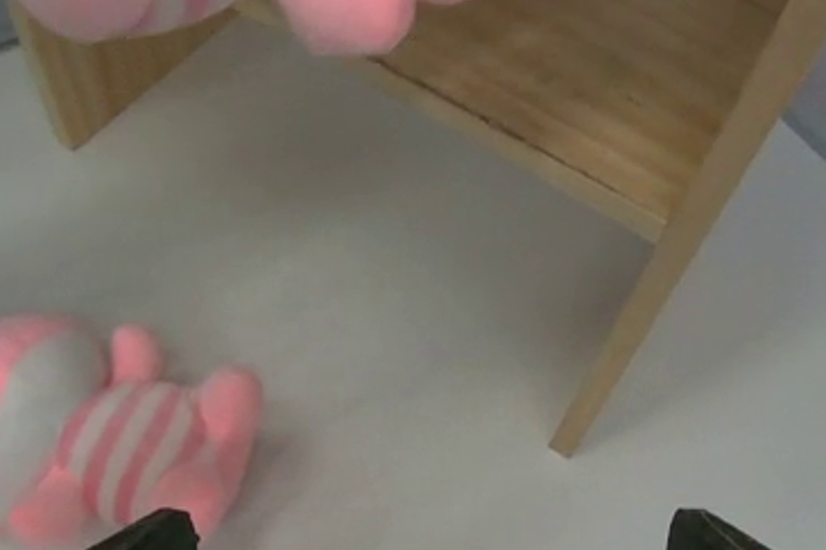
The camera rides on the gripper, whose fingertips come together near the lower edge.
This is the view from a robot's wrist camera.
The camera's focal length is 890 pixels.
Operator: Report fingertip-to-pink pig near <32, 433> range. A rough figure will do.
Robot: 0.34m
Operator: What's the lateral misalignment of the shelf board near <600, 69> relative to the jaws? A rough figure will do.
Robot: right 0.07m
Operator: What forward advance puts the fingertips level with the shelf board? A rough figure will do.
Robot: 0.28m
